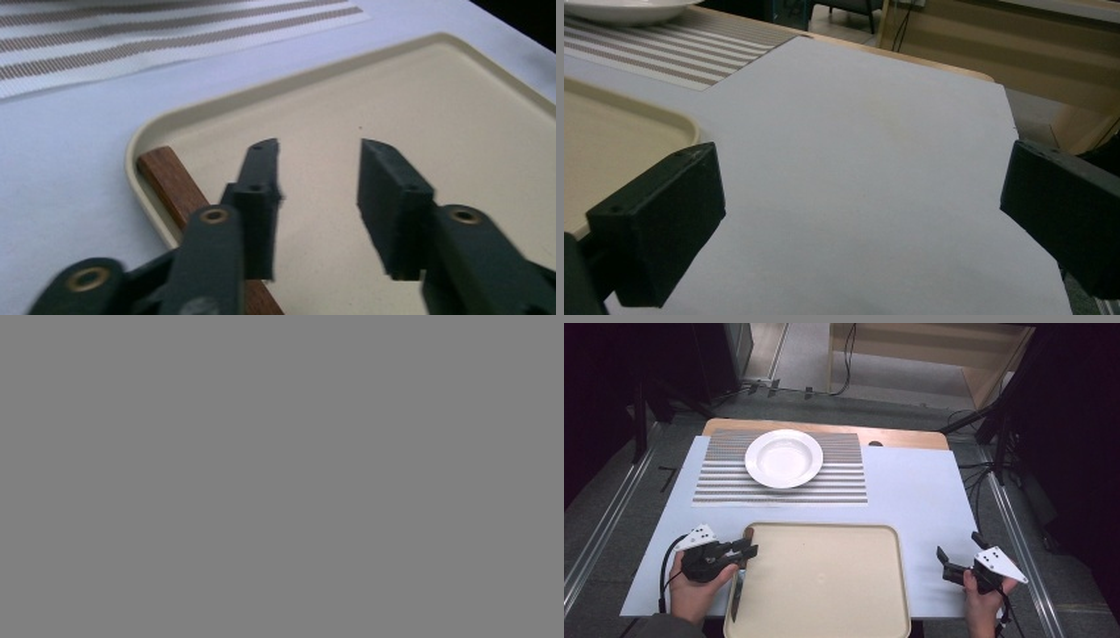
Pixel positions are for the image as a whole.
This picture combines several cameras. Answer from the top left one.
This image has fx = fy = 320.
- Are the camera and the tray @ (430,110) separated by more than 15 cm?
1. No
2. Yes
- 2.
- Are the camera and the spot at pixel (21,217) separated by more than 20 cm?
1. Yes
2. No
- 2.
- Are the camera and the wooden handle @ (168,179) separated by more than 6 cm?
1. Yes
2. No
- 1.
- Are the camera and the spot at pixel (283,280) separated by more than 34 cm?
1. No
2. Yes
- 1.
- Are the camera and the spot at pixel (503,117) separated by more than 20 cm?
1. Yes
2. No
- 1.
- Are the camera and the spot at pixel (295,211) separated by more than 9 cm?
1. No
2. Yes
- 2.
